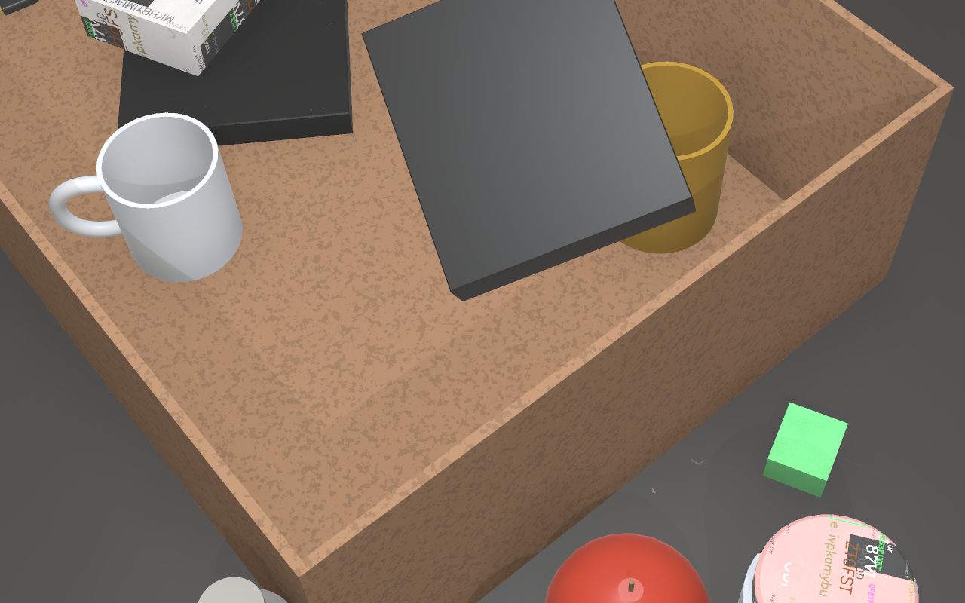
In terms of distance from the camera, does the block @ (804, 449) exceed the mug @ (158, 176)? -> nope
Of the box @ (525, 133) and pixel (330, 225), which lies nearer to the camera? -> the box @ (525, 133)
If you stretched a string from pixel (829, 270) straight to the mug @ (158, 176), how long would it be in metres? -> about 0.412 meters
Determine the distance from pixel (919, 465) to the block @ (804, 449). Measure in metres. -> about 0.069 meters
